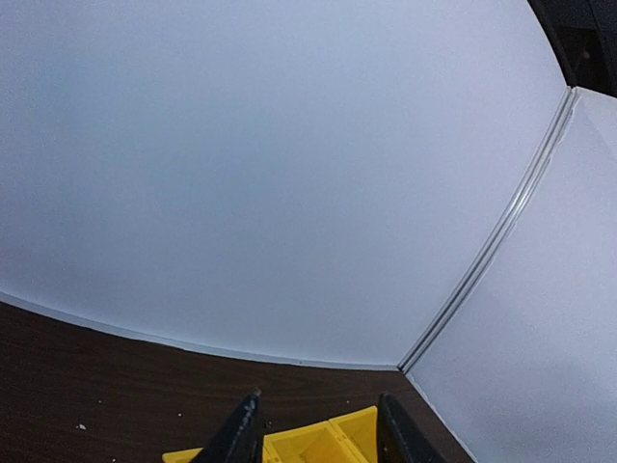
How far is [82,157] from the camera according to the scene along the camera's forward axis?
334 millimetres

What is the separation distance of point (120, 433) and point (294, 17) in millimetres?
575

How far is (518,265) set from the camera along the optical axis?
706 millimetres

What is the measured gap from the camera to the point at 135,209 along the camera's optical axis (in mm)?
396

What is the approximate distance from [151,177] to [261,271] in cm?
23.3

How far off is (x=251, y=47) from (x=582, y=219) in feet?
2.55

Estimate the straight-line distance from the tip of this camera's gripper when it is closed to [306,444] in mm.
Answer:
382

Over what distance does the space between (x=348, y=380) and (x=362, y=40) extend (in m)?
0.65

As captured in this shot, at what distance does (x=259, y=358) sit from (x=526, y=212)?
73.2 centimetres

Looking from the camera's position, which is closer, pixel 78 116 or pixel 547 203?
pixel 78 116

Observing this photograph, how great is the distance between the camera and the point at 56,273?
373 millimetres

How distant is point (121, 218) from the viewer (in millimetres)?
392

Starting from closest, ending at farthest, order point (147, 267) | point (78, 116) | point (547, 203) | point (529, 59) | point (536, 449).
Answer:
point (78, 116)
point (147, 267)
point (536, 449)
point (529, 59)
point (547, 203)

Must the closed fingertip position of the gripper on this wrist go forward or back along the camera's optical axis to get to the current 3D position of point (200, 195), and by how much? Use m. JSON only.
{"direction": "forward", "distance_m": 0.336}

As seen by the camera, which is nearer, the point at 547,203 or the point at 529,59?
the point at 529,59

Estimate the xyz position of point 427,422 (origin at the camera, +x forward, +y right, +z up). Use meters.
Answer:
(0.644, 0.257, -0.419)

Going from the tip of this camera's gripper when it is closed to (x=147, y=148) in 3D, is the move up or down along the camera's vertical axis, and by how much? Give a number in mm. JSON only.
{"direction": "up", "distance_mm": 174}

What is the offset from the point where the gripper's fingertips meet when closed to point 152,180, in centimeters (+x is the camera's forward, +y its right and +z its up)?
(29.8, -22.0, 13.4)

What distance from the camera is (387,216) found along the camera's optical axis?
58.9cm

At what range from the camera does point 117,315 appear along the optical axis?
445 mm

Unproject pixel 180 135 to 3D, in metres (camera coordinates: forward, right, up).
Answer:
(0.382, -0.177, 0.137)

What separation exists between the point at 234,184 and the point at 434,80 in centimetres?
38.5

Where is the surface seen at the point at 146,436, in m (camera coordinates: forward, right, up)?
(0.312, -0.210, -0.240)

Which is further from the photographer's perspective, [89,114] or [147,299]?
[147,299]

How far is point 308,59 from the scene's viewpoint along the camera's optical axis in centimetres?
40.3

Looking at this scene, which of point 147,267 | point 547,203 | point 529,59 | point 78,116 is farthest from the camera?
point 547,203

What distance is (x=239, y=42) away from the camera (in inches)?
14.06
